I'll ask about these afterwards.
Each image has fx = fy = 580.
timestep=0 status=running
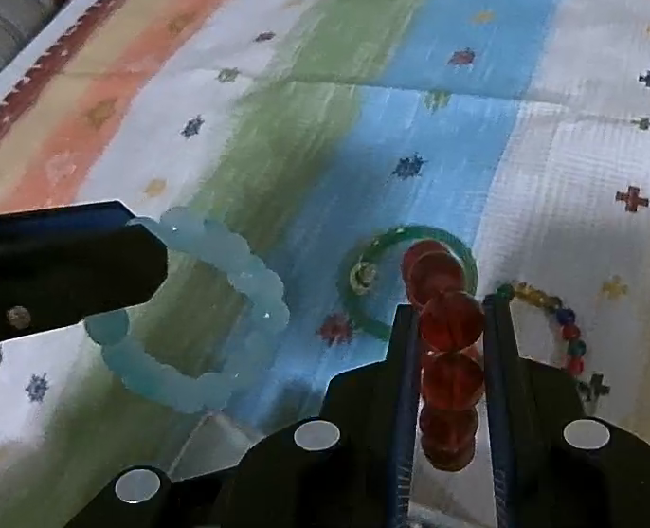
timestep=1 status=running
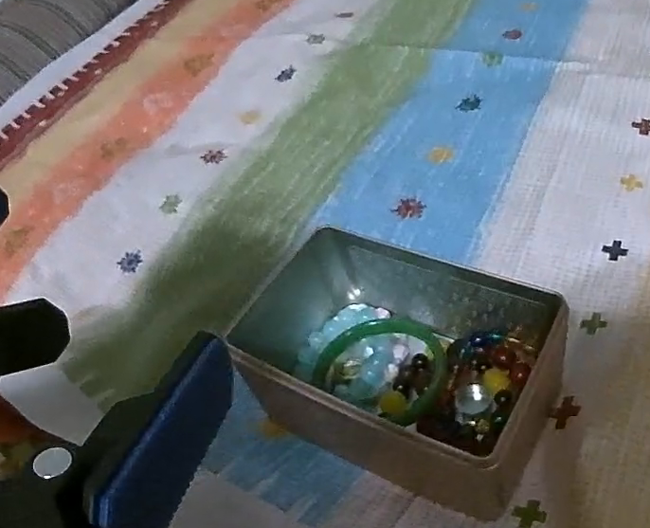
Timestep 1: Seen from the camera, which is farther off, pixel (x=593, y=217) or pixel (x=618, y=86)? pixel (x=618, y=86)
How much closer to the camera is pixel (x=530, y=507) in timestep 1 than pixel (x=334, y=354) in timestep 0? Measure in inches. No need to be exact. 3
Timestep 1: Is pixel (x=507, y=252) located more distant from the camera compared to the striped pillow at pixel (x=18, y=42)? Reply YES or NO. NO.
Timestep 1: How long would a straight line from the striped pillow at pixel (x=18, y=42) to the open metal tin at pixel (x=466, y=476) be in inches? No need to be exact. 31
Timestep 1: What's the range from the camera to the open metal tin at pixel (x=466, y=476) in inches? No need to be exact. 9
